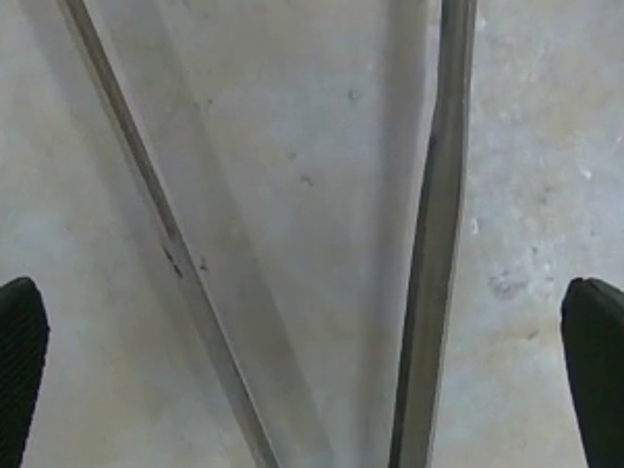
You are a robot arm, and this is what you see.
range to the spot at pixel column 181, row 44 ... 20.1 cm
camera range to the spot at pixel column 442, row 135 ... 21.3 cm
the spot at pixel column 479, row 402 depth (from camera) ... 22.2 cm
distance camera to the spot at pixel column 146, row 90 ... 20.1 cm
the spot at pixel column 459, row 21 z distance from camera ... 21.0 cm
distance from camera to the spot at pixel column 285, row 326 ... 21.2 cm
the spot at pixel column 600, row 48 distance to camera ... 21.6 cm
